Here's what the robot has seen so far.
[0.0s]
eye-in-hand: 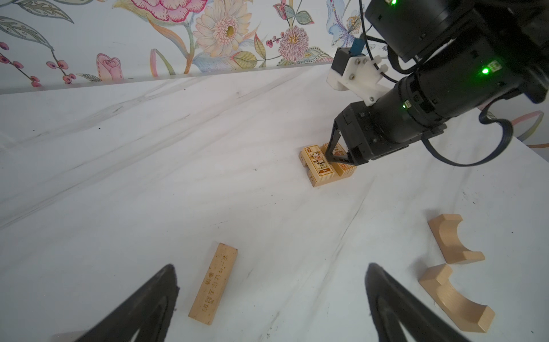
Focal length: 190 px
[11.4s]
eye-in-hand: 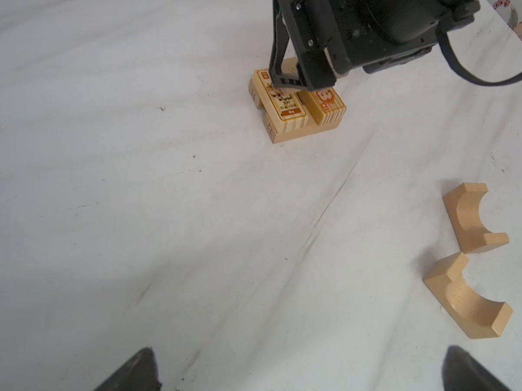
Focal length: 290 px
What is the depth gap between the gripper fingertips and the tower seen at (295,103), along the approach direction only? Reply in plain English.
Close to 21.3 cm.
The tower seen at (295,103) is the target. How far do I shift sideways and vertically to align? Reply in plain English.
I'd say 0.2 cm to the left and 4.0 cm up.
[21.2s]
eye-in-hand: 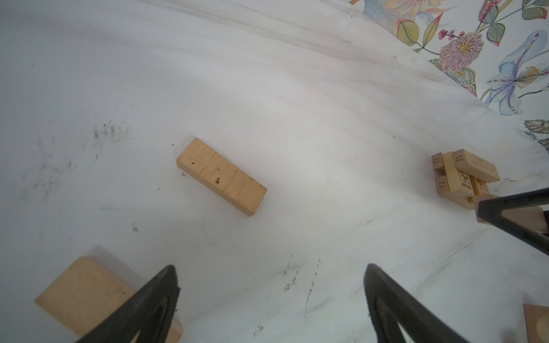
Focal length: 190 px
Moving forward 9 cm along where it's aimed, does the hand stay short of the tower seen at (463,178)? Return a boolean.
true
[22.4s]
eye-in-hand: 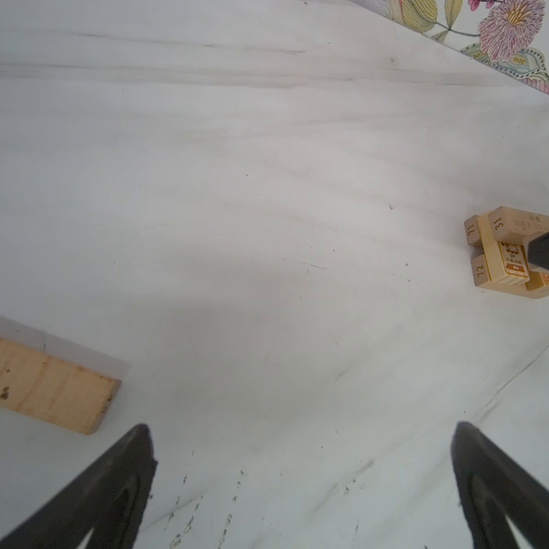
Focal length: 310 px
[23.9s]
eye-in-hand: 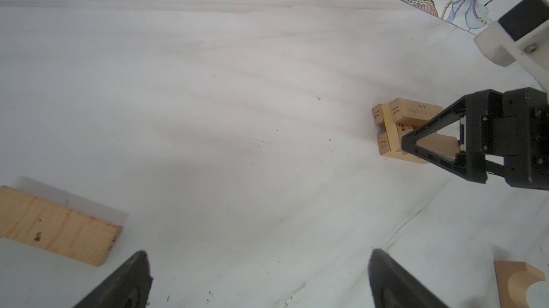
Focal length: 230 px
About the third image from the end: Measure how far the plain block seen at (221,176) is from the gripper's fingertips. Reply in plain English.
My estimate: 8.9 cm.
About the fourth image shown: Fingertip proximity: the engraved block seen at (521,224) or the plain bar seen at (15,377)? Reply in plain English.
I'd say the plain bar.
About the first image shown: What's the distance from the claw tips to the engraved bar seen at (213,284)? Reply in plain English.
Approximately 16.0 cm.
